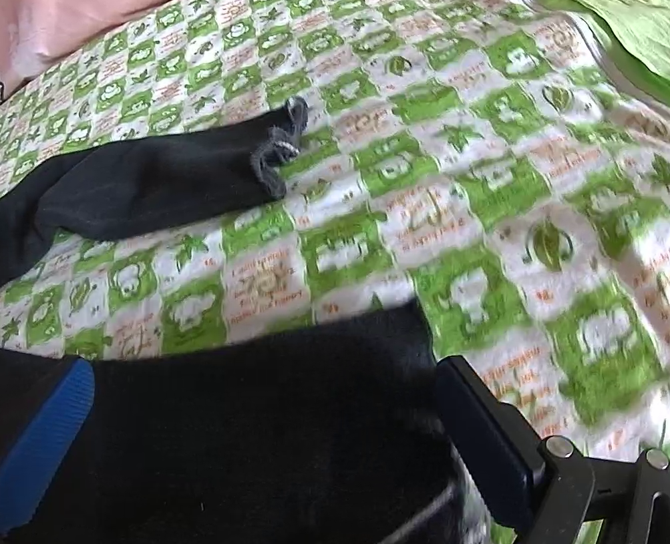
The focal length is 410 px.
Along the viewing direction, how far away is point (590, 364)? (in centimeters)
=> 12.4 cm
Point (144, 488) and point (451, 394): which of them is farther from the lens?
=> Point (144, 488)
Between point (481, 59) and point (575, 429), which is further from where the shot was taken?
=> Point (481, 59)
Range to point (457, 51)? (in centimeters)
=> 25.7 cm
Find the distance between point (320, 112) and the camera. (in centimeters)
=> 27.0 cm
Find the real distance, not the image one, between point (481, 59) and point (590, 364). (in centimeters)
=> 21.3 cm
